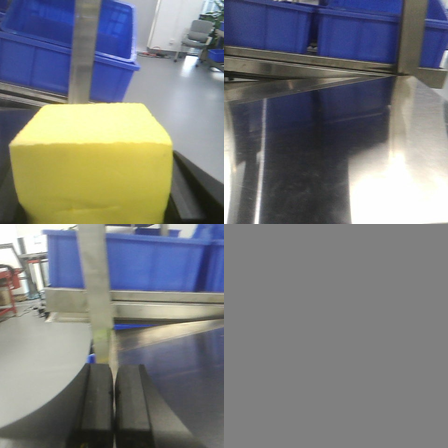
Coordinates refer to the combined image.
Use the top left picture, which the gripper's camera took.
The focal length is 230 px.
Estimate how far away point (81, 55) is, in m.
0.562
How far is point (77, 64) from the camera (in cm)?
57.2
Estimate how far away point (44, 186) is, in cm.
7.8
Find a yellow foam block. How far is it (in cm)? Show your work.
Pixel: (94, 159)
Opposite edges: (11, 163), (172, 163)
Size in pixels = 172 - 11 = 161 px
True size ~ 5.4 cm
Depth = focal length * true size / size in pixels = 230 * 5.4 / 161 = 7.7 cm
